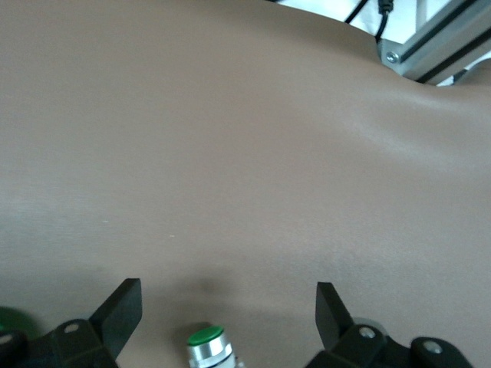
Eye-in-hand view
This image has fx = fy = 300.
What's the distance between the gripper's fingertips and the green button located at (203, 336)? Answer in centimetres. Answer: 5.0
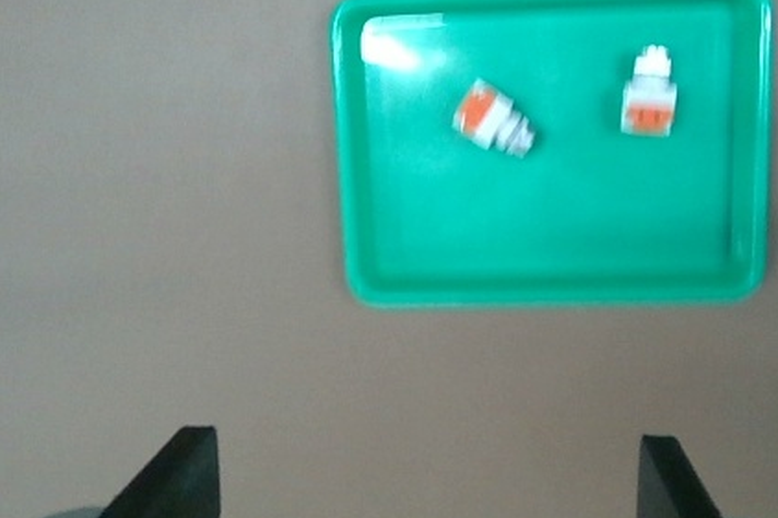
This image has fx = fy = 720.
What's the distance between the gripper's fingertips and the green tray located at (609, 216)? Answer in centimetres. Answer: 44.9
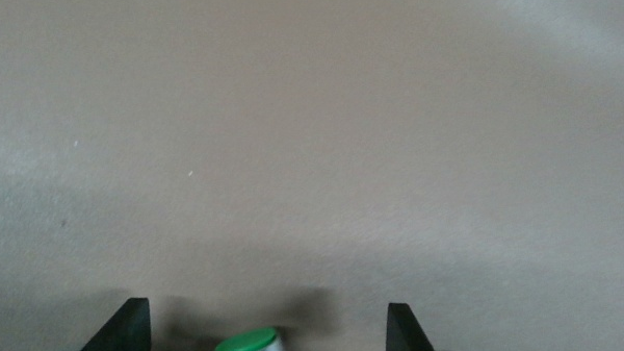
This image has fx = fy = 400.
What's the distance between the gripper's fingertips and the green button? Answer in centimetres. Answer: 1.9
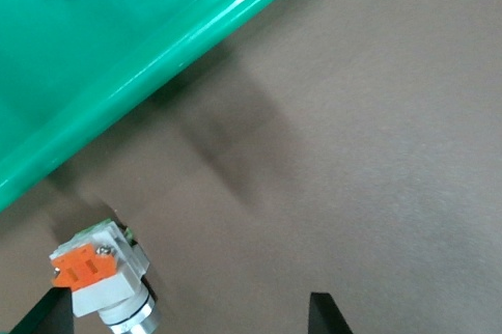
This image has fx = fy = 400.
What's the distance between the gripper's fingertips and the green tray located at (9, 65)? Answer in centimetres. Answer: 14.6
